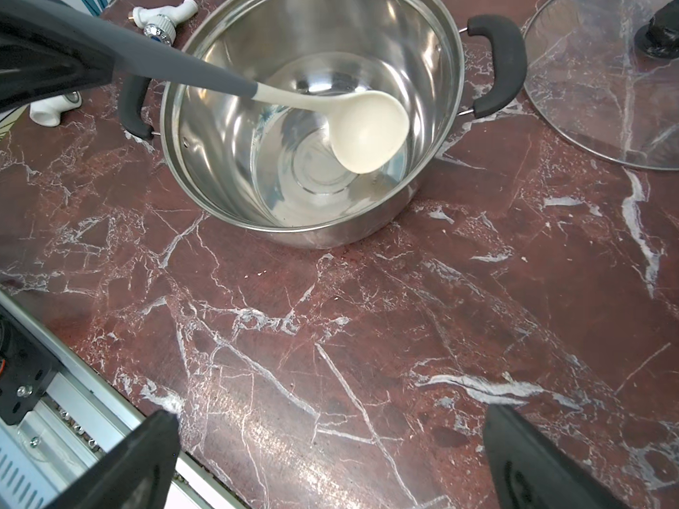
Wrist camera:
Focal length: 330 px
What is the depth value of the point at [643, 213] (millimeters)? 309 mm
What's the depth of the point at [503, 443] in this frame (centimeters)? 9.0 cm
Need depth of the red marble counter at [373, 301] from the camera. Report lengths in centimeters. 32.7 cm
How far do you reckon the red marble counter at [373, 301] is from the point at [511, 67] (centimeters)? 21.3 cm
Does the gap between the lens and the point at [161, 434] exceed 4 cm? yes
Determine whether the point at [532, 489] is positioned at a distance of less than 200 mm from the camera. yes
